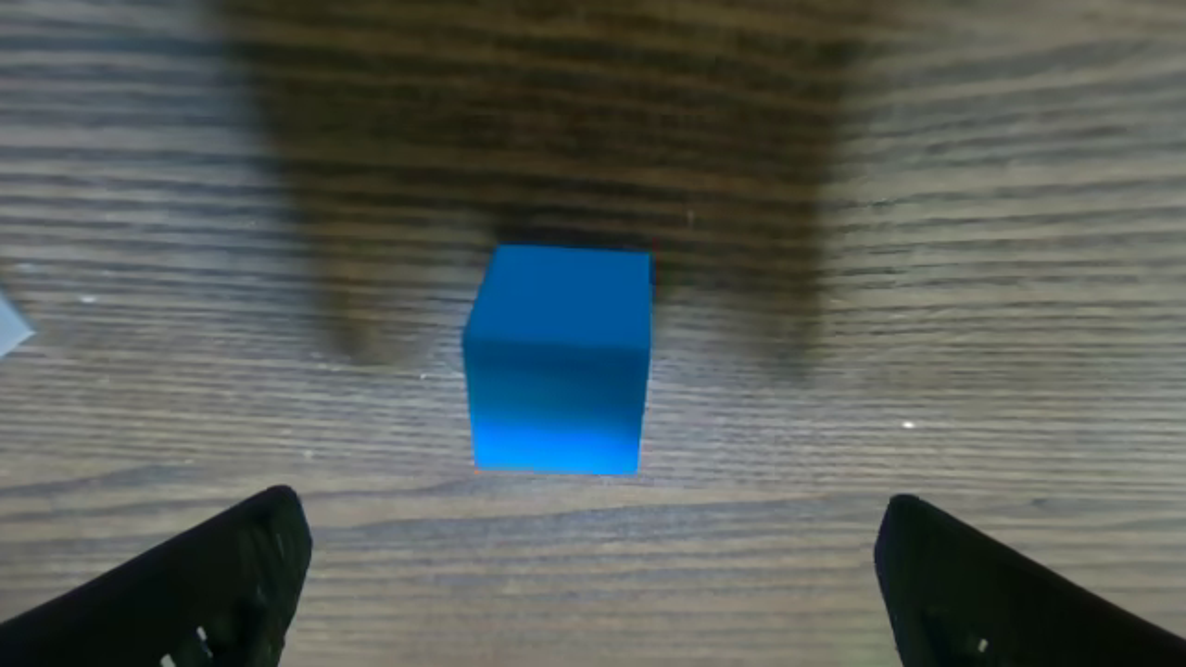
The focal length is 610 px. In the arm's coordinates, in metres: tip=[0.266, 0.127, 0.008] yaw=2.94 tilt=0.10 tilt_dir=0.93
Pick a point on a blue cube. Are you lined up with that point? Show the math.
Blue cube: at (558, 362)
Where the gripper would land: (600, 411)
Offset right in the picture ≈ -0.006 m
Offset up in the picture ≈ 0.033 m
Picture right, in the arm's axes = (cos(yaw), sin(yaw)) = (cos(2.94), sin(2.94)) = (-0.980, 0.200)
Picture up, in the arm's axes = (-sin(yaw), cos(yaw)) = (-0.200, -0.980)
Move = offset right × picture right + offset up × picture up = -0.006 × (-0.980, 0.200) + 0.033 × (-0.200, -0.980) = (-0.001, -0.034) m
New position = tip + move = (0.266, 0.127) + (-0.001, -0.034) = (0.265, 0.093) m
Distance to move = √((-0.001)² + (-0.034)²) = 0.034 m
Lined up (within 0.02 m)? 0.034 ≥ 0.02, so no
